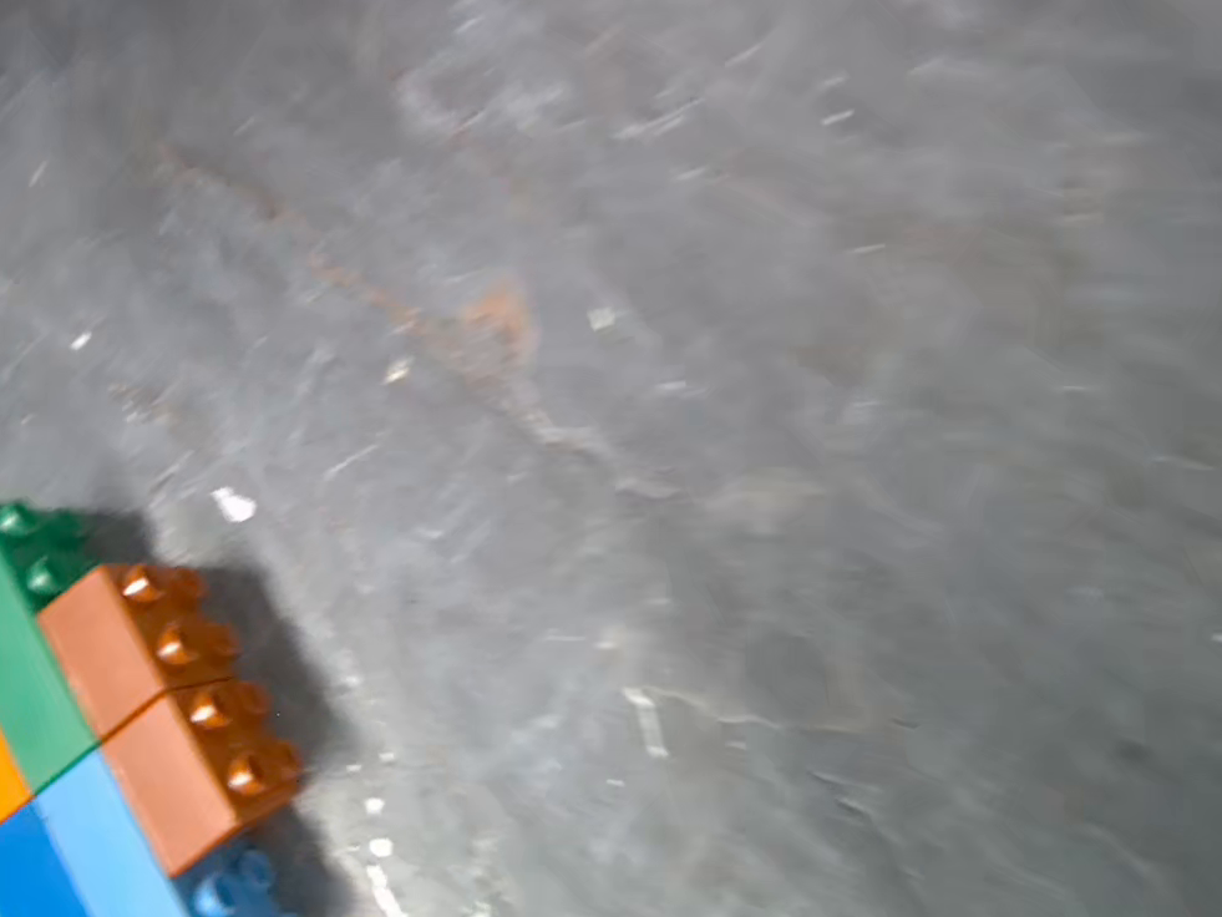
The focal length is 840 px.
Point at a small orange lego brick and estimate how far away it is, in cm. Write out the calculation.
Position in the image: (135, 643)
Edge pixels: (103, 567), (167, 692)
Apparent size = √((167 - 103)² + (692 - 567)²) = 140 px
Actual size ≈ 3.0 cm
Distance from the camera = focal length × actual size / apparent size = 840 × 3.0 / 140 = 18.0 cm
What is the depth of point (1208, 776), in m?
0.174
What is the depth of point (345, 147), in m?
0.225
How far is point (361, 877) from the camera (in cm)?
20.2
